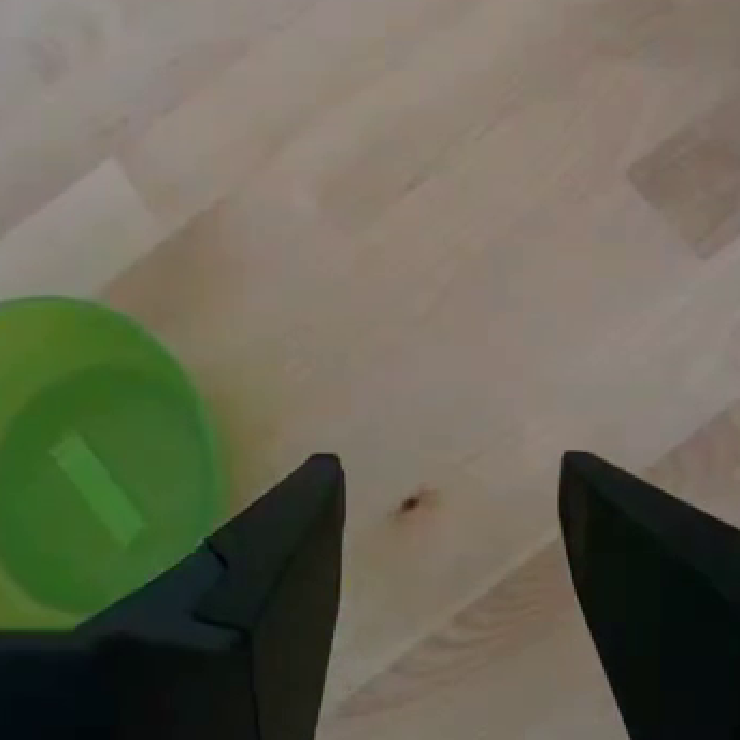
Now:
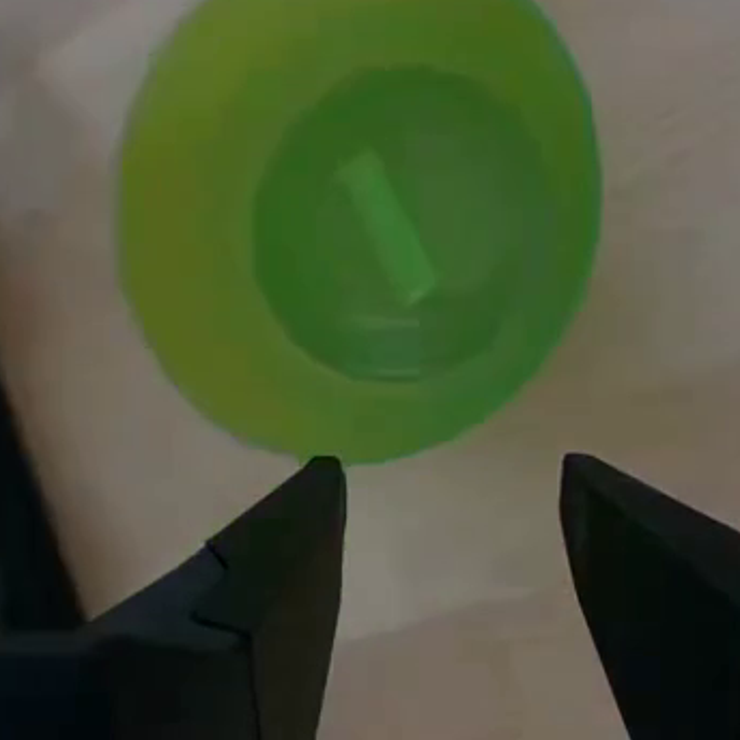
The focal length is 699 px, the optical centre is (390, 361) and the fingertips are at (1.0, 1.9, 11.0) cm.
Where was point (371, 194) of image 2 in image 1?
[77, 465]
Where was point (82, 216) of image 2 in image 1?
out of view
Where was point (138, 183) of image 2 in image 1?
out of view
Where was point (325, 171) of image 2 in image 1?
[37, 454]
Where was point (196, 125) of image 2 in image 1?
out of view
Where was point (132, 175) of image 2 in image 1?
out of view
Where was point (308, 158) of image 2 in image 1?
[23, 447]
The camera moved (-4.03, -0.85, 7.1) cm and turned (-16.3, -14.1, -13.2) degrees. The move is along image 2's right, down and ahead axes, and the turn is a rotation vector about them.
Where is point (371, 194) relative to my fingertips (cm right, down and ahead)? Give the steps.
In image 1: (77, 465)
Lens distortion: small
With the camera's turn undone = (77, 465) rotated by (16.3, 14.1, 13.2) degrees = (272, 215)
Disparity in x = 272 - 371 = -99 px
Pixels from centre = 272 - 390 = -118 px
Depth = (focal length × move right - pixels from centre × move ahead) / disparity = (699 × (-4.03) - (-118) × 7.1) / (-99) = (-2816.97 - (-837.8)) / (-99) = -1979.17 / (-99) = 20.0 cm
Right of the camera = (x - centre x) × depth / focal length = (371 - 390) × 20.0 / 699 = -0.5 cm
Down from the camera = (y - centre y) × depth / focal length = (194 - 361) × 20.0 / 699 = -4.8 cm
From the fingertips = (right, down, depth) - fingertips = (-0.5, -4.8, 20.0) - (1.0, 1.9, 11.0) = (-1.5, -6.7, 9.0) cm
If I closed now, would that point be between the fingertips? no
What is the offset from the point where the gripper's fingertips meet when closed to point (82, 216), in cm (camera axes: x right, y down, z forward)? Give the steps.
In image 1: out of view, so can't triangulate
Depth by eye ≈ 23.6 cm
Right of the camera = (x - centre x) × depth / focal length = (82 - 390) × 23.6 / 699 = -10.4 cm
Down from the camera = (y - centre y) × depth / focal length = (216 - 361) × 23.6 / 699 = -4.9 cm
From the fingertips = (right, down, depth) - fingertips = (-10.4, -4.9, 23.6) - (1.0, 1.9, 11.0) = (-11.4, -6.8, 12.6) cm
If I closed now, would that point be between the fingertips? no
